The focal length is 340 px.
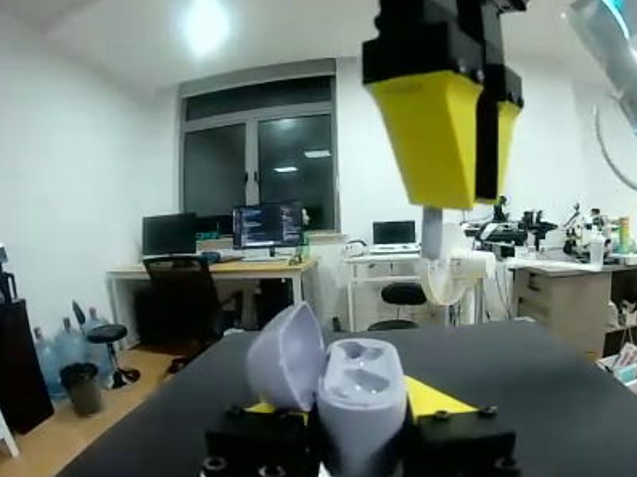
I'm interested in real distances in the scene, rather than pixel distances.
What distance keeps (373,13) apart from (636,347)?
2675mm

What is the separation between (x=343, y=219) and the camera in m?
2.967

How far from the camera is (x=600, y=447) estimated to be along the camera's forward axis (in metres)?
0.196

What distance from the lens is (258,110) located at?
3159mm

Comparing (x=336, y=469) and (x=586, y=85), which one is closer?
(x=336, y=469)

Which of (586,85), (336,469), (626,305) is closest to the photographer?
(336,469)

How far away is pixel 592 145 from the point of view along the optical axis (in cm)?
223.9

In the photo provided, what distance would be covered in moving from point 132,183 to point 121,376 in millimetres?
1722

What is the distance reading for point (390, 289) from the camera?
82.29 inches

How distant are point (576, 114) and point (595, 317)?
2198 millimetres

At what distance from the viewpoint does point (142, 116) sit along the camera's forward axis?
2893mm

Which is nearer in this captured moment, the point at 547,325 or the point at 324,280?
the point at 547,325

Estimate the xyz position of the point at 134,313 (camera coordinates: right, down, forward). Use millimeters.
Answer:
(-1695, 657, 2706)

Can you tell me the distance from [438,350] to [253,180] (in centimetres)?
289.5

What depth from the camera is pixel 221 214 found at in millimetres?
3288

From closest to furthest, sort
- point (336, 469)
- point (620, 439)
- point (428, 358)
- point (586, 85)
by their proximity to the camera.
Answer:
point (336, 469) < point (620, 439) < point (428, 358) < point (586, 85)

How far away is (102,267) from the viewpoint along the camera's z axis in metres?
2.391

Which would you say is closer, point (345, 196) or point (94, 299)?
point (94, 299)

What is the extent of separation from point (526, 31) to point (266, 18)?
2018 mm

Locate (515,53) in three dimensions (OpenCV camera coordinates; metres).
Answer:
(1.707, -1.711, 2.339)

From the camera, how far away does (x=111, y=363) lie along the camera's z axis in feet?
6.355

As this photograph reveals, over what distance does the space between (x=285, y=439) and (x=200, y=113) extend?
370.8 cm

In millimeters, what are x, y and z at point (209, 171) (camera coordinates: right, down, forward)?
(-1117, -689, 3296)
